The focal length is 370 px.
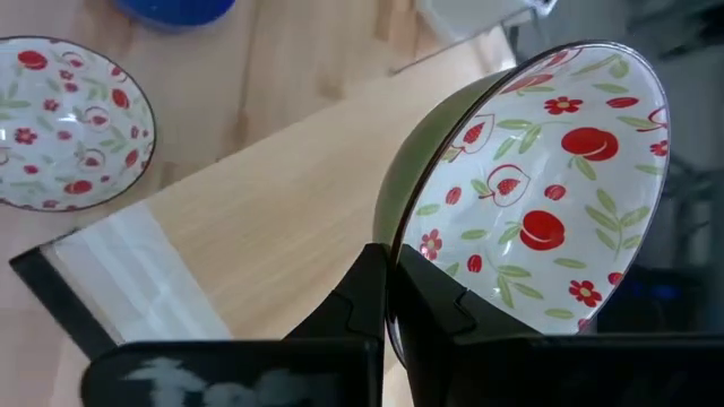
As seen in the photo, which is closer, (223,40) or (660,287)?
(223,40)

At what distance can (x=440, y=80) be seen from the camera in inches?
12.57

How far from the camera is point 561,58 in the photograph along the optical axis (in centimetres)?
11.0

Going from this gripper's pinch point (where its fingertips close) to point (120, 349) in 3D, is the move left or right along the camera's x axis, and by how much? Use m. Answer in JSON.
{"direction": "left", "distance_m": 0.033}

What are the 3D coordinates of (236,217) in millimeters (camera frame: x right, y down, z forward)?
(-76, 9, 227)

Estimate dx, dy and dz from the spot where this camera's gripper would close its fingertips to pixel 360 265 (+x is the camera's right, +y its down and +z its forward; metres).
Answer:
(-0.010, -0.003, -0.020)

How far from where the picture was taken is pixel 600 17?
265.2cm

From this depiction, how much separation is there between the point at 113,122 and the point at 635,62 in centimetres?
35.9

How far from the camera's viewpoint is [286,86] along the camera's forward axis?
1.320 ft

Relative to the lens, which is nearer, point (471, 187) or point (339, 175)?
point (471, 187)

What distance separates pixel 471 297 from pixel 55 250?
20.2cm

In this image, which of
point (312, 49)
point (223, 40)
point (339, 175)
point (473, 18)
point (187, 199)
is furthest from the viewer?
point (473, 18)

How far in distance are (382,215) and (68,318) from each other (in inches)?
5.86

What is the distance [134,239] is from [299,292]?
0.346ft

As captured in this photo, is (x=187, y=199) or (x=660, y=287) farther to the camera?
(x=660, y=287)

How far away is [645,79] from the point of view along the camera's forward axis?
0.410ft

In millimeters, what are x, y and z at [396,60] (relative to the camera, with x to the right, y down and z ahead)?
(49, -188, 484)

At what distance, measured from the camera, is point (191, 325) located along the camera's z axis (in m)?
0.212

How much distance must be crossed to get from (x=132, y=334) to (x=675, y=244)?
142.09 inches

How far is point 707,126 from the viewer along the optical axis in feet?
9.903

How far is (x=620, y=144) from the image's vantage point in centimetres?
14.3

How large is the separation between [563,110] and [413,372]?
111mm

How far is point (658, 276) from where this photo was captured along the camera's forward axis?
2.743 m

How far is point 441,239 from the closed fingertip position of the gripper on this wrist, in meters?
0.040

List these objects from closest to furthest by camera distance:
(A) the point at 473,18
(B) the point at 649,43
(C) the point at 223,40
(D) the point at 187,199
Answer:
(D) the point at 187,199 → (C) the point at 223,40 → (A) the point at 473,18 → (B) the point at 649,43

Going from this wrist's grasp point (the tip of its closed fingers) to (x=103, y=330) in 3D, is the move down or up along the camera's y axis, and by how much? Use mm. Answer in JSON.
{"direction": "down", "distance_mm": 39}

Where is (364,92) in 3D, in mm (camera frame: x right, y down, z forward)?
(4, -84, 278)
